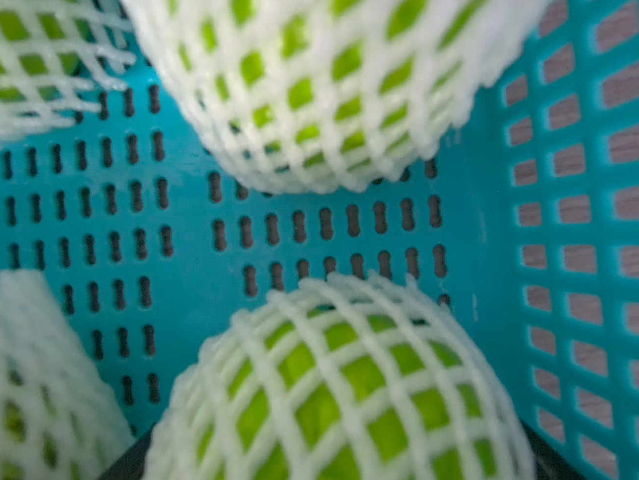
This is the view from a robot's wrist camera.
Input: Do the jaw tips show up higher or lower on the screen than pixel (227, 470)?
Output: higher
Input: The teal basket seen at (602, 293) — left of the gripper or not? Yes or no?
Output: no
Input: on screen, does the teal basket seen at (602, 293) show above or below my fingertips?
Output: above
